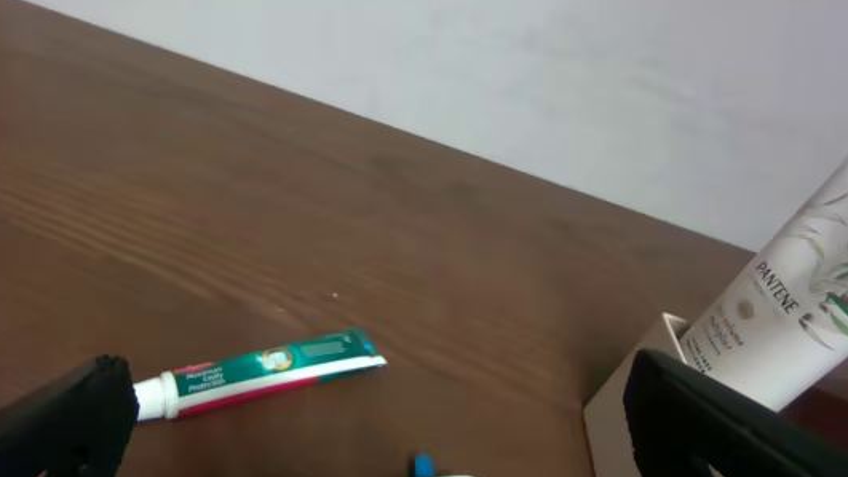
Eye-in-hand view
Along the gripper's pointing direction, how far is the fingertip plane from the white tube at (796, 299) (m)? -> About 0.106 m
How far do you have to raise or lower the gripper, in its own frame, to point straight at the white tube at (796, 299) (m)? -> Down 0.063 m
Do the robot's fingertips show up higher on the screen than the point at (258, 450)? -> Yes
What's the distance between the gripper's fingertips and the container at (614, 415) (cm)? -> About 4.3 cm
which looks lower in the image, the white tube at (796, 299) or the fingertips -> The fingertips
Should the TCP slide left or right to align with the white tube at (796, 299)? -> Right
